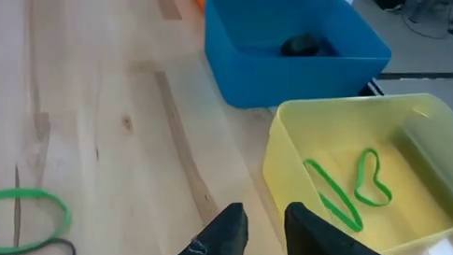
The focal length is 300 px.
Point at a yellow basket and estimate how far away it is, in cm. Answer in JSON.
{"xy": [452, 186], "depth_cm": 28.5}
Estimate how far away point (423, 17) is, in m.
2.921
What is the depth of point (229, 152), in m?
0.277
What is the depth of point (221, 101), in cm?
31.4
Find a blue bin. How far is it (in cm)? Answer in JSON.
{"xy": [263, 78], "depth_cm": 28.4}
